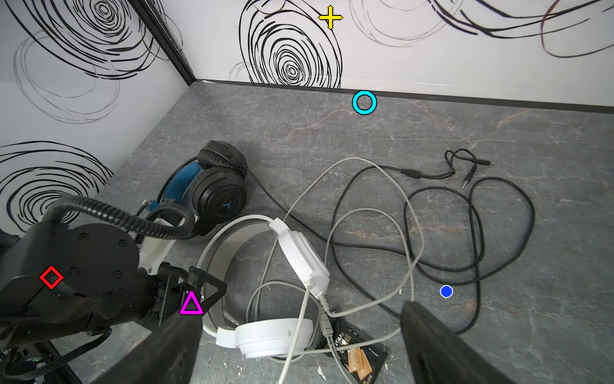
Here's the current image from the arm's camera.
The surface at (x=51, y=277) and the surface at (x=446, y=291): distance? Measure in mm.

411mm.

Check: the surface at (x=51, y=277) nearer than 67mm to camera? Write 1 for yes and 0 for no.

0

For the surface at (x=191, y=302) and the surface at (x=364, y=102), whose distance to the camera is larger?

The surface at (x=364, y=102).

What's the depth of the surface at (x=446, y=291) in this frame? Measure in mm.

296mm.

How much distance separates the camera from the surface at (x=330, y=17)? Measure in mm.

472mm.

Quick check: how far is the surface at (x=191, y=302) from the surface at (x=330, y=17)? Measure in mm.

565mm.

